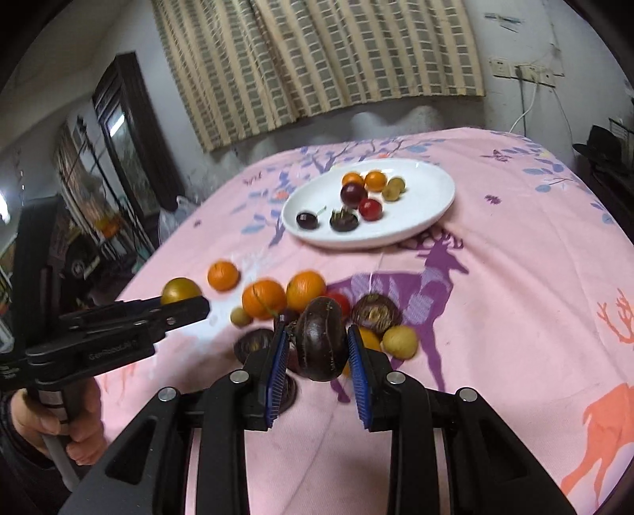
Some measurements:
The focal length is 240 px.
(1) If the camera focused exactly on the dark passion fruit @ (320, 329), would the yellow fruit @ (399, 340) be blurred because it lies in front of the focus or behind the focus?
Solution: Behind the focus.
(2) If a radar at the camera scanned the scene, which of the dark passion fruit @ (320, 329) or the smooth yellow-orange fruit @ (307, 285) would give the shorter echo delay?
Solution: The dark passion fruit.
